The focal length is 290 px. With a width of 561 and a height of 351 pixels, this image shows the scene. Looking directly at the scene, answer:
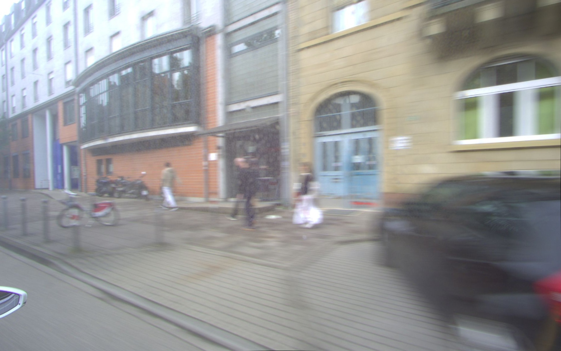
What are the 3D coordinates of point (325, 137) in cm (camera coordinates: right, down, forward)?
(151, -141, 981)

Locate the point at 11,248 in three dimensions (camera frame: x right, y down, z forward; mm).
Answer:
(-6094, 1462, 6495)

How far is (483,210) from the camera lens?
269 centimetres

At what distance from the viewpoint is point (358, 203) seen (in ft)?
30.2

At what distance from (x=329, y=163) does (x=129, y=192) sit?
1115 centimetres

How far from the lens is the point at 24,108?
28.5m

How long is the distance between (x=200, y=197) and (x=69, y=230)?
589cm

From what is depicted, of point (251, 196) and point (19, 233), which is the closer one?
point (251, 196)

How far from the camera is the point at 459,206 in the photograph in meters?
2.60

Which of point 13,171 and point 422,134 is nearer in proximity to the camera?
point 422,134

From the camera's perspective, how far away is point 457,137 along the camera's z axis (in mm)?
7085

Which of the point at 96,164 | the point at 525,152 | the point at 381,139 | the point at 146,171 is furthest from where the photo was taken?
the point at 96,164

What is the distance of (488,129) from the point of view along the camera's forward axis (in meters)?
6.88

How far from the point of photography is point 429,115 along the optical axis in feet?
24.2

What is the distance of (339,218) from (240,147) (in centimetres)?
671

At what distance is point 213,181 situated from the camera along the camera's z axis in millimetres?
12748

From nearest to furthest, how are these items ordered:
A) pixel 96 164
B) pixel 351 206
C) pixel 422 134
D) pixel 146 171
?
pixel 422 134 → pixel 351 206 → pixel 146 171 → pixel 96 164

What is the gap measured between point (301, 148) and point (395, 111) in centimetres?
322

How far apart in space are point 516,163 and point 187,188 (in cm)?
1229

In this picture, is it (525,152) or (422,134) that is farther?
(422,134)

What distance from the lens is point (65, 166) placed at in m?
24.1

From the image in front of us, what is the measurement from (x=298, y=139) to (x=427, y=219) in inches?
292

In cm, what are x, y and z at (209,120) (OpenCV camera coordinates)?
(-319, -261, 1282)
